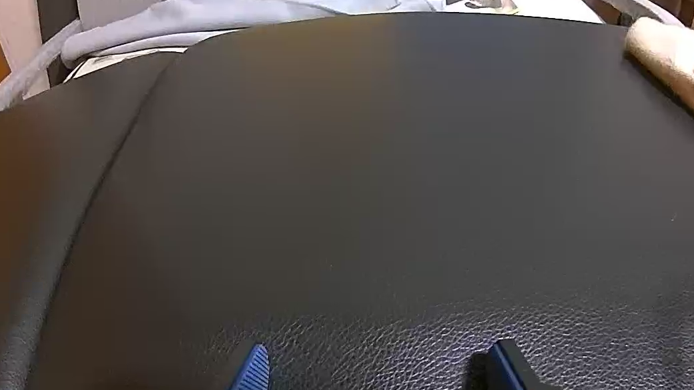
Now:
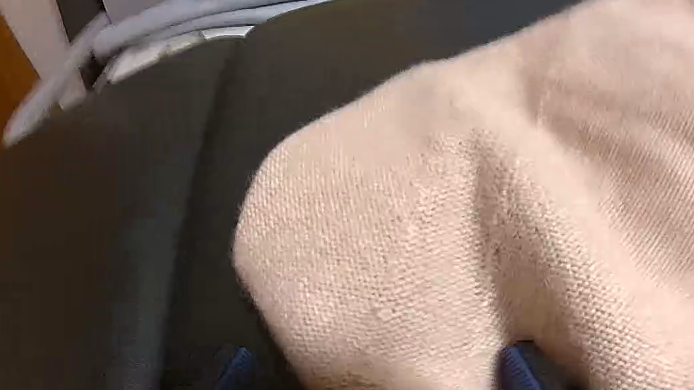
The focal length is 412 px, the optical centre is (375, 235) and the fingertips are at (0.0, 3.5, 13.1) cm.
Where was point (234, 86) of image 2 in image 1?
[155, 99]
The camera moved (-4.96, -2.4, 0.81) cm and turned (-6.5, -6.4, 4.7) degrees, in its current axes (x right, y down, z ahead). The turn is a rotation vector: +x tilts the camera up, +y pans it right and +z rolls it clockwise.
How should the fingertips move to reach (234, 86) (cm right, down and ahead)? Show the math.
In image 1: (155, 99)
Lens distortion: too large to triangulate
Estimated depth: about 30.7 cm
Right of the camera: about -11.5 cm
Down from the camera: about -12.2 cm
From the fingertips = (right, down, depth) - fingertips = (-11.5, -12.2, 30.7) - (0.0, 3.5, 13.1) = (-11.5, -15.7, 17.6) cm
Between the fingers? no
